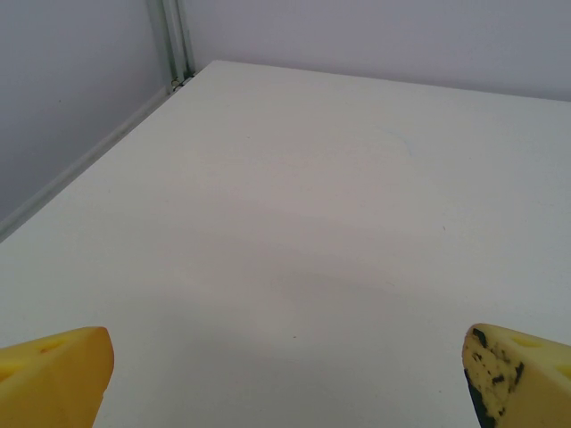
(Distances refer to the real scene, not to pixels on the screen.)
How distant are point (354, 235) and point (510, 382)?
16.2cm

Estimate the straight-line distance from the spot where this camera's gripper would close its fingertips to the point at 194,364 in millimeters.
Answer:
102

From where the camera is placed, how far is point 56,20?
0.313m

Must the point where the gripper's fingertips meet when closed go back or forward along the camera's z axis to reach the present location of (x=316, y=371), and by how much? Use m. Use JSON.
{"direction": "forward", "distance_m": 0.079}

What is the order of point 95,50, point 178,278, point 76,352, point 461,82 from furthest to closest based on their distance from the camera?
point 461,82 > point 95,50 > point 178,278 > point 76,352

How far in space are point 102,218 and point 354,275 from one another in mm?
181

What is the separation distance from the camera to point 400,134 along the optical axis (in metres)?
0.327

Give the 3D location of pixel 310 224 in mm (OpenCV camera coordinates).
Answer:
(19, 7, 244)

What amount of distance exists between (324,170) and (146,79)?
0.967 feet

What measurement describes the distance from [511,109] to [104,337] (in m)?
0.417

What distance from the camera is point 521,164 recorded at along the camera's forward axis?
29.3 cm

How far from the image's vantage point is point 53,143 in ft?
1.105

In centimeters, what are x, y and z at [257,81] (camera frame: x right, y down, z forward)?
(-3.0, -15.6, 41.2)

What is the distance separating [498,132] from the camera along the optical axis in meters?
0.329

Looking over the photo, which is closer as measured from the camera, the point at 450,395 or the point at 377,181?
the point at 450,395

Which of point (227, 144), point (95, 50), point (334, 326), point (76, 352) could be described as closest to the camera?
point (76, 352)

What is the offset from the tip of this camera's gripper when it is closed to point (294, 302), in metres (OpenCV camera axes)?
(0.005, 0.016, 0.106)

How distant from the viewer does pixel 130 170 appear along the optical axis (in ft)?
0.951

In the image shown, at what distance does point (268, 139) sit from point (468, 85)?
26.0cm

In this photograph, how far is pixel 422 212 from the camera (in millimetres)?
252

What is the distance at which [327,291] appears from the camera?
0.205 metres

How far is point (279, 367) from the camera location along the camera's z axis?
173 millimetres

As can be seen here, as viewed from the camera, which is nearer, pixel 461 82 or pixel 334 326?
pixel 334 326

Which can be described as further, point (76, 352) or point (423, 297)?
point (423, 297)

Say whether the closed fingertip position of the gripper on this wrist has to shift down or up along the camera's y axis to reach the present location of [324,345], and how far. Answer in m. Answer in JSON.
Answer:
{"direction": "down", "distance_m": 0.034}

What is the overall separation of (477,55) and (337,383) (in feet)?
1.286

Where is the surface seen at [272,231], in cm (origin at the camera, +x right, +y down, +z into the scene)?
(-0.7, 1.2, 24.0)
